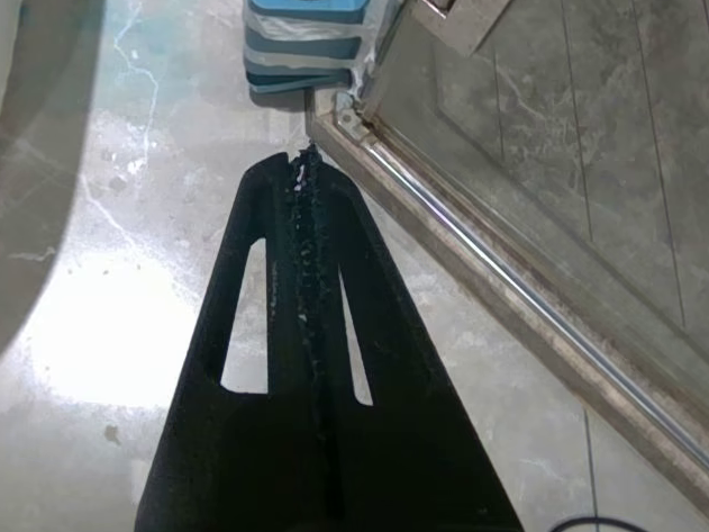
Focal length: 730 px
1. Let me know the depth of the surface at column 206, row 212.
67.9 cm.
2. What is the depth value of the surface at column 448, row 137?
59.7 cm.
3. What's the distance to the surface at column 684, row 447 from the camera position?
65.4 cm.
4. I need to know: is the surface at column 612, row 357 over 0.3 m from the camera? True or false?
True.
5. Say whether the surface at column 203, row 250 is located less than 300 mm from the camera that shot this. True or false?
False.
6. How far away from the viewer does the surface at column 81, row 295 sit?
64.2 cm.
